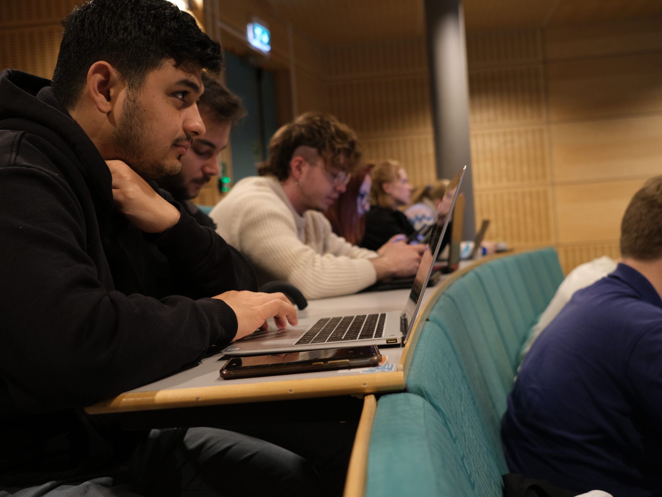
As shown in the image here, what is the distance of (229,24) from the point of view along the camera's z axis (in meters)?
5.06

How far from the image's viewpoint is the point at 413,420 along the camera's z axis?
66cm

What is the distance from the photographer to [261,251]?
1956 millimetres

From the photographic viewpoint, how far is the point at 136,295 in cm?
86

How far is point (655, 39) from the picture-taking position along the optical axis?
7.34 meters

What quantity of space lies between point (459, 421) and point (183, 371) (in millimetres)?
438

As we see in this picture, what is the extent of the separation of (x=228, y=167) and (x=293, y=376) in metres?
4.44

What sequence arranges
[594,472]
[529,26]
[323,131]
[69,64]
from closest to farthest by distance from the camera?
1. [69,64]
2. [594,472]
3. [323,131]
4. [529,26]

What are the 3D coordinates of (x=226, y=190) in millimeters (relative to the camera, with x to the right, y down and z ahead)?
(-866, -480, 4836)

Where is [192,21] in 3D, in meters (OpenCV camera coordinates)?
(-0.25, -0.42, 1.07)

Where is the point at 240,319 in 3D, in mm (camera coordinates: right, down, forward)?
(-161, 126, 1037)

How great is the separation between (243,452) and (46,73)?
12.6ft

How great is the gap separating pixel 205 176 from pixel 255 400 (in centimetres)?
145

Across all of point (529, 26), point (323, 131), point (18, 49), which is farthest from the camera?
point (529, 26)

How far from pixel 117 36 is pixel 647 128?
7868 millimetres

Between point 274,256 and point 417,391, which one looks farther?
point 274,256

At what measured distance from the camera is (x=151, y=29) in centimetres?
101

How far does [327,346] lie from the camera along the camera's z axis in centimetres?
92

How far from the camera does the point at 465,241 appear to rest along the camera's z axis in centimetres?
534

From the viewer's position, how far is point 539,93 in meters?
7.47

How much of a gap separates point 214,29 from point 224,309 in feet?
14.2

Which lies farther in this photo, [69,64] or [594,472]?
[594,472]

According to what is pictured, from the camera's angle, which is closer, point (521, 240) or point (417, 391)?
point (417, 391)
